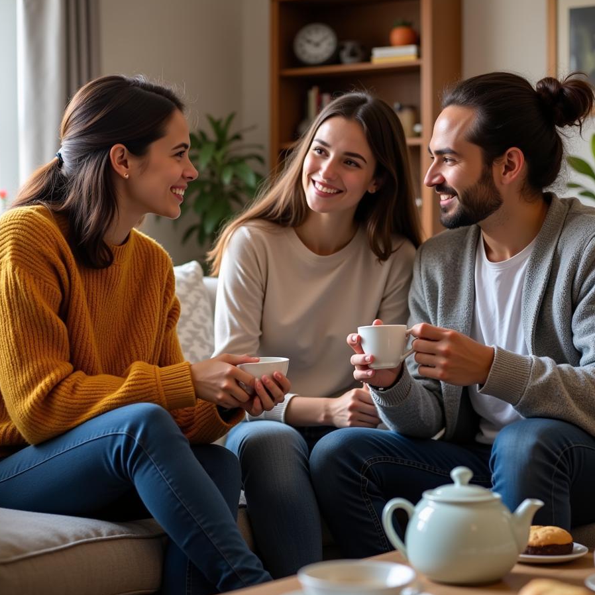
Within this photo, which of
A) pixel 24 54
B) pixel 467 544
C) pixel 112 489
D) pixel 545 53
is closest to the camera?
pixel 467 544

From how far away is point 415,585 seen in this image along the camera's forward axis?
3.93 ft

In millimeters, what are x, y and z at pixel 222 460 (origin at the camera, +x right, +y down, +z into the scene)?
(-148, 324, 1958)

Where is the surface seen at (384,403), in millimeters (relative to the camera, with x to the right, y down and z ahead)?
(182, 221, 2066)

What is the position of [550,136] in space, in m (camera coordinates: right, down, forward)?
(0.58, -0.37, 2.24)

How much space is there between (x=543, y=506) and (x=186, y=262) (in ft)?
11.3

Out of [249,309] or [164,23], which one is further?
[164,23]

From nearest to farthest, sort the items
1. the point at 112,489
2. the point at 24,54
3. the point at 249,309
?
1. the point at 112,489
2. the point at 249,309
3. the point at 24,54

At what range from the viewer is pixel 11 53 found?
410 cm

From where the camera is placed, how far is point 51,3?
154 inches

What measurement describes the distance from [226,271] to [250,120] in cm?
318

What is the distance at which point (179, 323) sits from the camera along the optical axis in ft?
8.79

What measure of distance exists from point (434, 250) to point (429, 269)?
0.06 meters

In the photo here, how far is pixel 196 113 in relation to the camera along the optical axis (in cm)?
486

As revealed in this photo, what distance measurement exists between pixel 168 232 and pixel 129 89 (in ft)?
9.65

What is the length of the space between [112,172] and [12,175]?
2.29 meters

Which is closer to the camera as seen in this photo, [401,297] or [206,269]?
[401,297]

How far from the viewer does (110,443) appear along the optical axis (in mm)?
1705

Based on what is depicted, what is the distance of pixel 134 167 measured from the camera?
206 cm

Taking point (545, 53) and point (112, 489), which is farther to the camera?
point (545, 53)

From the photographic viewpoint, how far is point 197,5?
5129 mm

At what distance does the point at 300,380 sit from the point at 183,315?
46 centimetres

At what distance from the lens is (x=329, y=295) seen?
245cm
